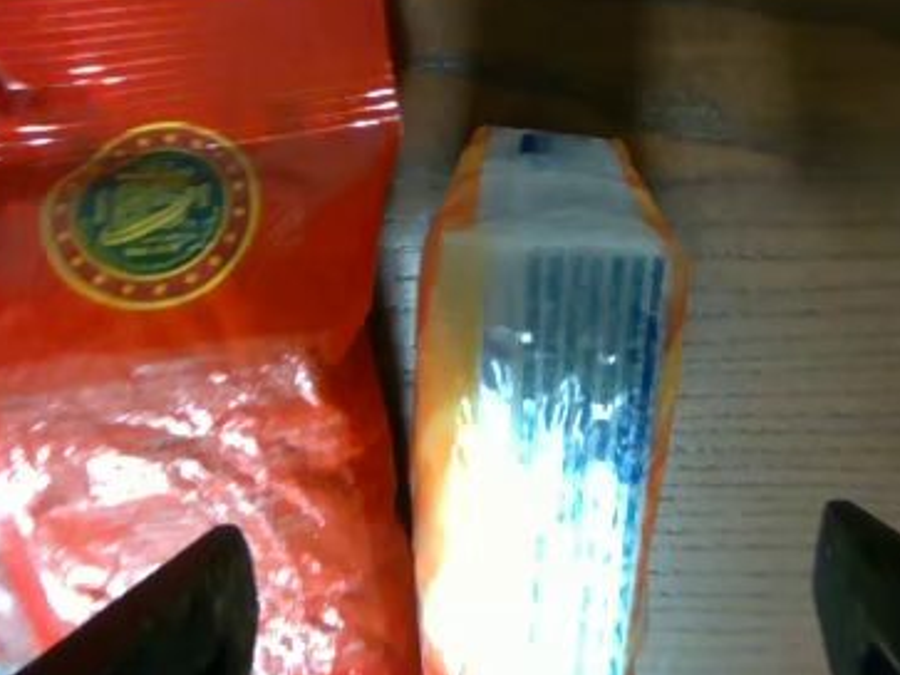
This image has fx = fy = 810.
Direction check: does moving the red snack pouch to the packet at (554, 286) mean going left or right in the image? Answer: right
Along the gripper's pointing axis, does a displacement of 1.5cm leave the fingertips short of the plane level with the red snack pouch? Reply YES or NO. Answer: YES
